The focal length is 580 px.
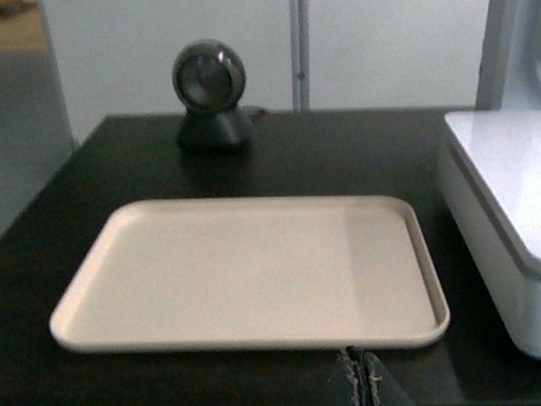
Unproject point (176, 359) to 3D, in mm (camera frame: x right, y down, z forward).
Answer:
(-68, 114, 413)

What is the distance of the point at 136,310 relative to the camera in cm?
46.2

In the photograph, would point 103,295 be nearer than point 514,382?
No

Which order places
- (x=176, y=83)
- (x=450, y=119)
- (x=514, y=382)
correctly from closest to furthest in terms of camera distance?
(x=514, y=382)
(x=450, y=119)
(x=176, y=83)

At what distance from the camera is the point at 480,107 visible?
70.3cm

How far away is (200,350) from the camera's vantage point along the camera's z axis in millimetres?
419

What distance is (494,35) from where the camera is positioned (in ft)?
2.153

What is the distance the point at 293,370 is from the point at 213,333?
0.237ft

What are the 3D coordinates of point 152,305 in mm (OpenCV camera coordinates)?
(-95, 83, 467)

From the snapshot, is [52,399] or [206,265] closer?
[52,399]

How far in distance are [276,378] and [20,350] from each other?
19.4 centimetres

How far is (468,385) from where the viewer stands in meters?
0.366

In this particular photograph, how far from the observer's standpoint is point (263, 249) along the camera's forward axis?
53.4 cm

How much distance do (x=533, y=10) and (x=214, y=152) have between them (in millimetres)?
402

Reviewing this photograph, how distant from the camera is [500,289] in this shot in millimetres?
397

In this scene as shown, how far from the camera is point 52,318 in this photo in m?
0.441

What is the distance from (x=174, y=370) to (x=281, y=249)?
6.65 inches

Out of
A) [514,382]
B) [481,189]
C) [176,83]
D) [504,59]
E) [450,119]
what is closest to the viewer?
[514,382]

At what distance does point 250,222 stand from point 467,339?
251mm

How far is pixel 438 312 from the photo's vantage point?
42.5 centimetres

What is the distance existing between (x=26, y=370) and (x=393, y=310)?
0.273 m

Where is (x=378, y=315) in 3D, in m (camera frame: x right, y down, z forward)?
(0.084, 0.087, 0.435)
